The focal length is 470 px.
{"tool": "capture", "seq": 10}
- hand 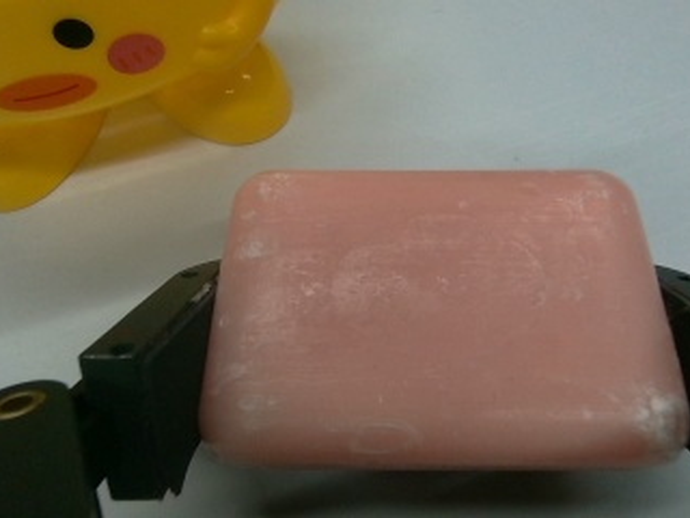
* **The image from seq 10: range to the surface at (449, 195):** 0.078 metres
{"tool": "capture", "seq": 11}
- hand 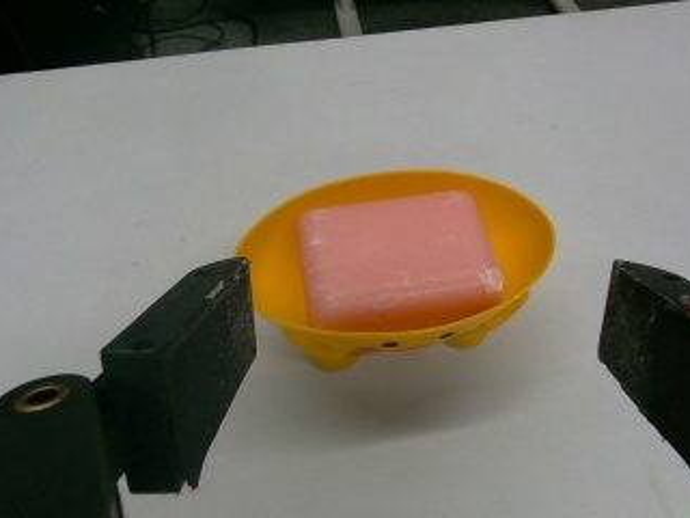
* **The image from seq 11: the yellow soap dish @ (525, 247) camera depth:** 0.192 metres
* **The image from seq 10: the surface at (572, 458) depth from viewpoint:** 0.062 metres
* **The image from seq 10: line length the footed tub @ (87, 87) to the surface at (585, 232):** 0.093 metres
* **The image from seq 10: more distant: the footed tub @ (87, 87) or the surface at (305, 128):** the surface at (305, 128)
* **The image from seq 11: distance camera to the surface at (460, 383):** 0.209 metres
